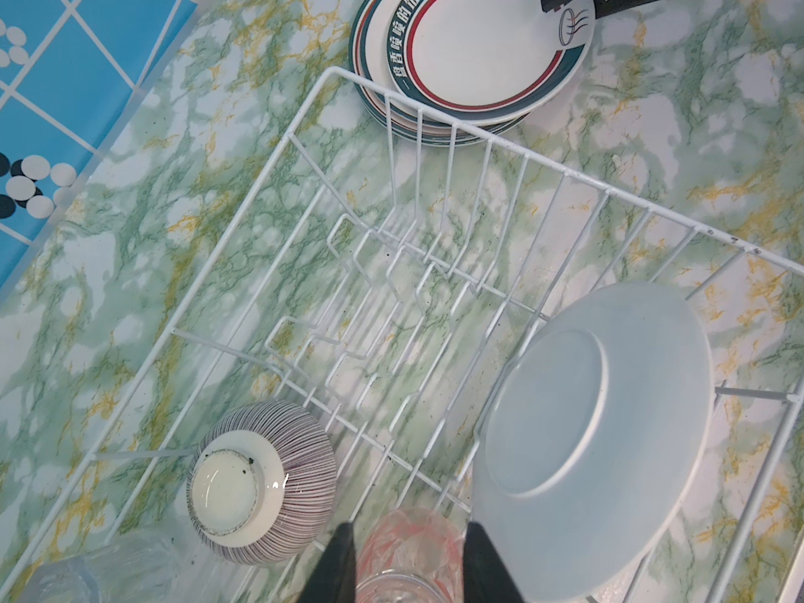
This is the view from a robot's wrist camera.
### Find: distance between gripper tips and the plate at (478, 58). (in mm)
401mm, roughly.

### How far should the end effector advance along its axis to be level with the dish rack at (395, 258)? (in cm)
28.3cm from the fingertips.

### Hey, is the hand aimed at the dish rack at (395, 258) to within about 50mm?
Yes

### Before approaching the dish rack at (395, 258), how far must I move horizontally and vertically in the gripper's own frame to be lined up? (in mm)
The gripper should go 5mm to the left and 31mm down.

